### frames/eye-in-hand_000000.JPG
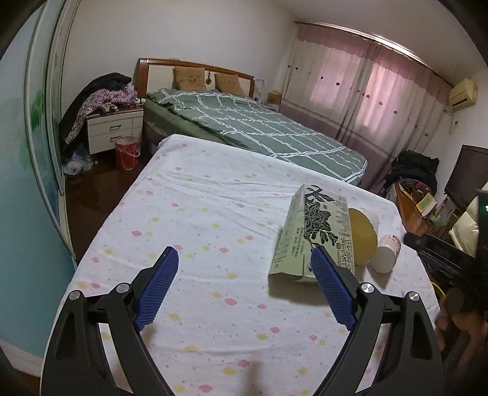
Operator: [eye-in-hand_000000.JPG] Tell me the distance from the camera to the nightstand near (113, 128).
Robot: approx. 133.0 centimetres
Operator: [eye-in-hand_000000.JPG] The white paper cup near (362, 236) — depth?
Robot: approx. 21.1 centimetres
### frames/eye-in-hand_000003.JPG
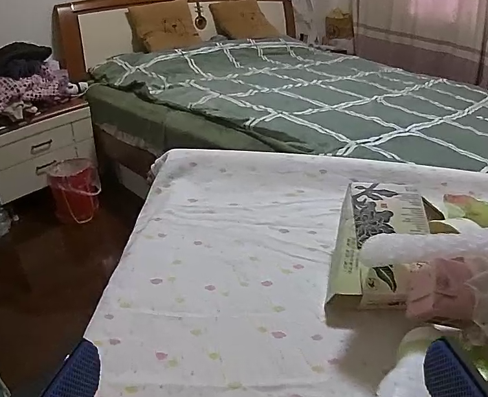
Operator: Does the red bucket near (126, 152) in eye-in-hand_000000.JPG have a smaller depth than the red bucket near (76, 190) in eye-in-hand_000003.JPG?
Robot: yep
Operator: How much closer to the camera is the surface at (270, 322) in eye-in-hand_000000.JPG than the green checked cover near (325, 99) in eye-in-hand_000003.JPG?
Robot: 148.2 centimetres
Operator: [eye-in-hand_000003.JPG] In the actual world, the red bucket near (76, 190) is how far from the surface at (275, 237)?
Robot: approx. 158.9 centimetres
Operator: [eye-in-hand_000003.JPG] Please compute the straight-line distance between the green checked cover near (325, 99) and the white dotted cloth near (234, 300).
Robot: approx. 143.5 centimetres
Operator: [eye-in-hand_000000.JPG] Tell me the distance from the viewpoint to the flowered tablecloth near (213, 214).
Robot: approx. 24.1 centimetres
